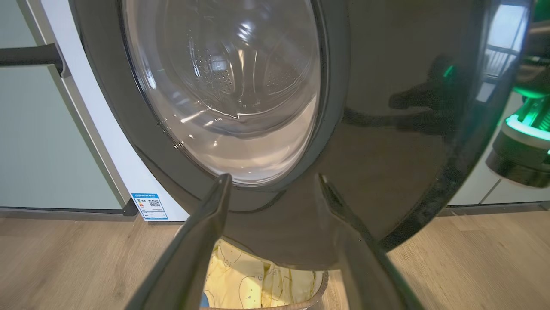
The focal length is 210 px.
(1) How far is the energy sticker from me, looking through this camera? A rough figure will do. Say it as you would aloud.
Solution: fifty-seven centimetres
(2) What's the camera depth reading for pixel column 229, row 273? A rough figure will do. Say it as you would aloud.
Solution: forty-six centimetres
